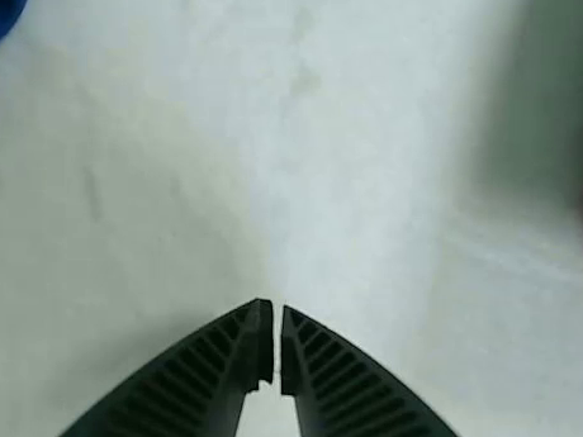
<question>Estimate how far from the lens point (342, 433) is. Roughly is fine.</question>
<answer>0.09 metres.</answer>
<question>Is point (70, 136) less than 0.27 metres away from where the picture was taken? Yes or no?</question>
<answer>Yes.</answer>
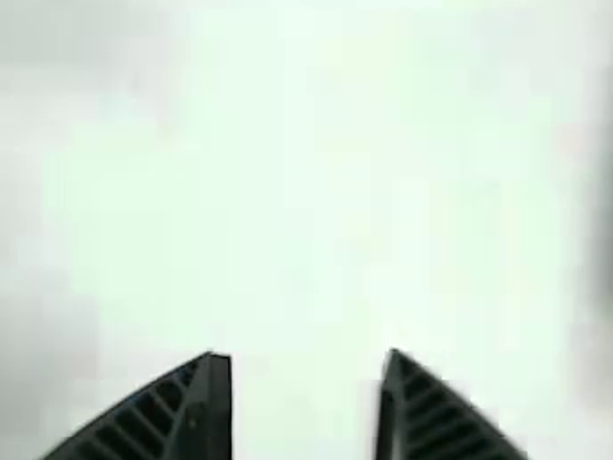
<question>Estimate how far from the lens point (294, 172) is. Roughly is fine.</question>
<answer>0.20 metres.</answer>
<question>Is point (113, 2) less than 0.4 metres away from where the picture was taken? Yes or no?</question>
<answer>Yes.</answer>
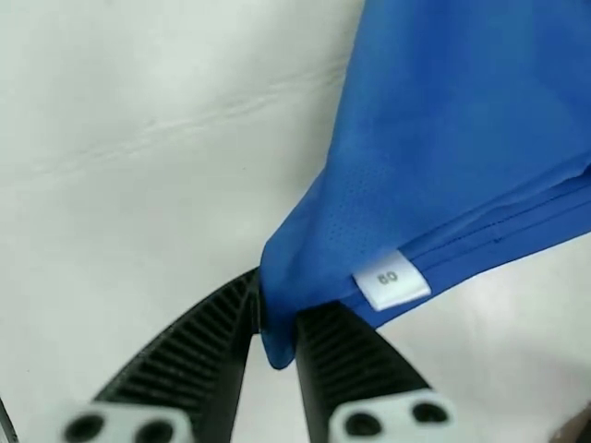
<question>Estimate how far from the lens point (366, 363) is. Roughly is fine.</question>
<answer>0.09 metres.</answer>
<question>Is point (106, 141) less than 0.1 metres away from where the picture was taken? Yes or no?</question>
<answer>No.</answer>
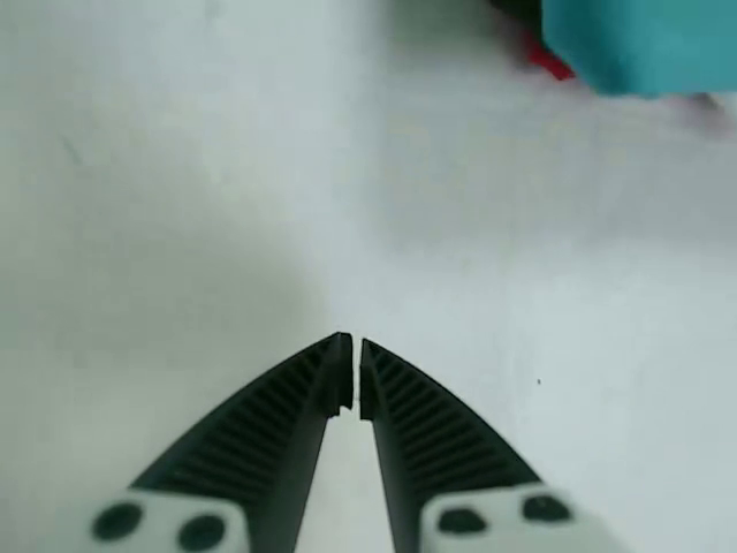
<question>Estimate how far from the lens point (325, 512) is. Roughly is fine.</question>
<answer>0.15 metres.</answer>
<question>Is point (676, 83) less than 0.037 metres away from where the picture was taken? Yes or no?</question>
<answer>No.</answer>
